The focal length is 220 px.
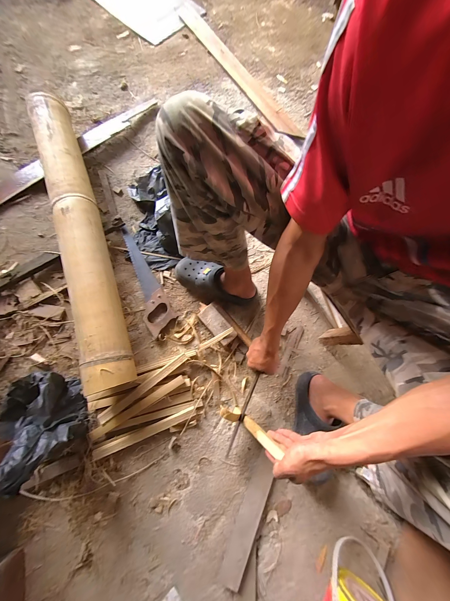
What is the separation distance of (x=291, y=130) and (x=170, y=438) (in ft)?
4.087

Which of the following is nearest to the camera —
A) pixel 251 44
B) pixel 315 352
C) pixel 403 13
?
pixel 403 13

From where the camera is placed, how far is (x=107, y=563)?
525mm

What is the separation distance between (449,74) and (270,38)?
61.86 inches

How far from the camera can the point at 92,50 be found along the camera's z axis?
952mm

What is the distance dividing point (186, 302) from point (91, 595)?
29.18 inches

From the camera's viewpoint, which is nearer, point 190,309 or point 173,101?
point 173,101

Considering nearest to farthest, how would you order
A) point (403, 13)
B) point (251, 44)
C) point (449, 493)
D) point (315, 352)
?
point (403, 13)
point (449, 493)
point (315, 352)
point (251, 44)

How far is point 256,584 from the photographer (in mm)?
527

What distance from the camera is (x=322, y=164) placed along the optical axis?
230 mm

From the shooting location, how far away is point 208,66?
1.020 metres

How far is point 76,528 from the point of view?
0.543m

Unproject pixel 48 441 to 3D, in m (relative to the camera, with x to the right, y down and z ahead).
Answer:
(-0.335, 0.268, 0.416)

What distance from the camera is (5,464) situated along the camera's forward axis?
402mm

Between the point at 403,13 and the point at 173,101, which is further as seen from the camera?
the point at 173,101

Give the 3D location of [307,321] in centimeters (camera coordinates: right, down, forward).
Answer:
(27.7, 7.1, 74.0)

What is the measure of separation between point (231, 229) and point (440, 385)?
0.414 m

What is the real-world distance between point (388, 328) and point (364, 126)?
1.030 feet

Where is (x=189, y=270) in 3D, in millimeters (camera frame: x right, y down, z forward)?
(-111, -93, 686)

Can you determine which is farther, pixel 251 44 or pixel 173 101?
pixel 251 44

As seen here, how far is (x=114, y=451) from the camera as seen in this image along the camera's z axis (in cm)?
56.7

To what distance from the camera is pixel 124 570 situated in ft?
1.719

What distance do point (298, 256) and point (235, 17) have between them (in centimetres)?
159.2
